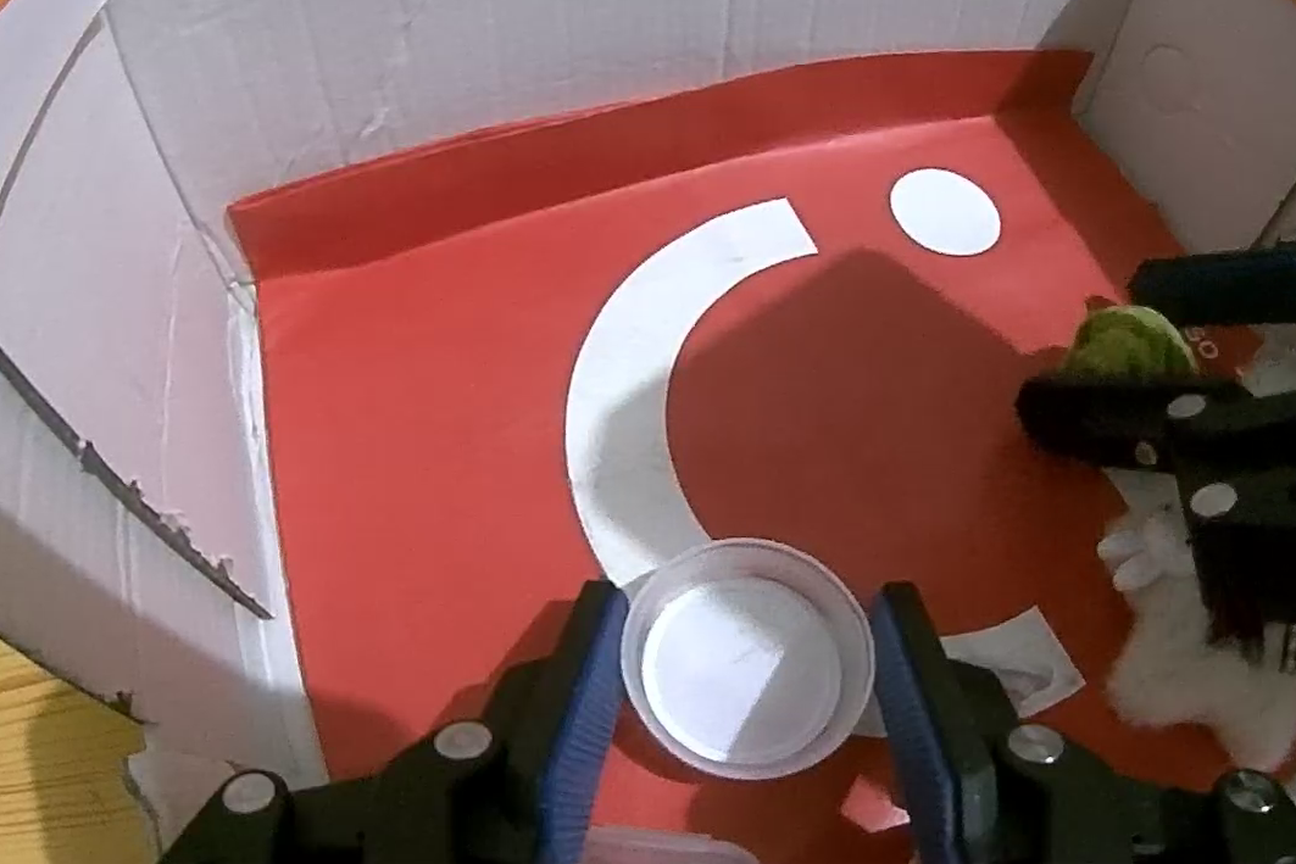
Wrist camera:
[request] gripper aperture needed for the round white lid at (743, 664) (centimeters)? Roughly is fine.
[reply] around 3 cm
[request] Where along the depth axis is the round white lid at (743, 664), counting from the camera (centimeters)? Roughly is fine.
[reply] around 12 cm
